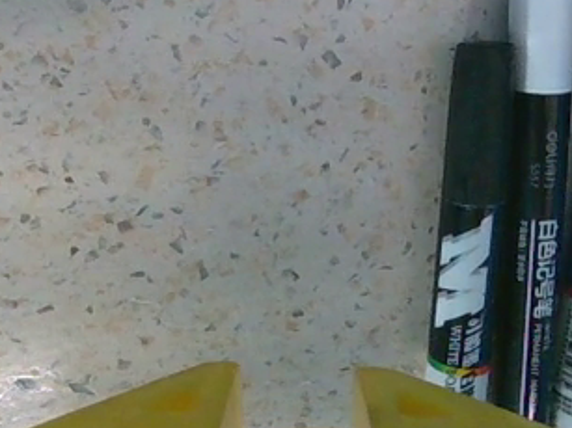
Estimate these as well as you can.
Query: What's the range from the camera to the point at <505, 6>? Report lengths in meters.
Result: Relative to the camera, the point at <505, 6> sits at a depth of 0.173 m.
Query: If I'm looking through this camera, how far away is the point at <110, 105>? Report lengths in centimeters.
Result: From the viewpoint of this photo, the point at <110, 105> is 14.9 cm away.
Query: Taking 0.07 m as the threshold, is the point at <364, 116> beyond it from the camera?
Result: yes
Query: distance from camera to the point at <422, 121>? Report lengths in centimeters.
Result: From the lens, the point at <422, 121> is about 17.5 cm away.
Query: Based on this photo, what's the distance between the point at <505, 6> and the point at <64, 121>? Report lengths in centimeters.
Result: distance from the point at <505, 6> to the point at <64, 121> is roughly 10.7 cm
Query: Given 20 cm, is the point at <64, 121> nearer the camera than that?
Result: yes
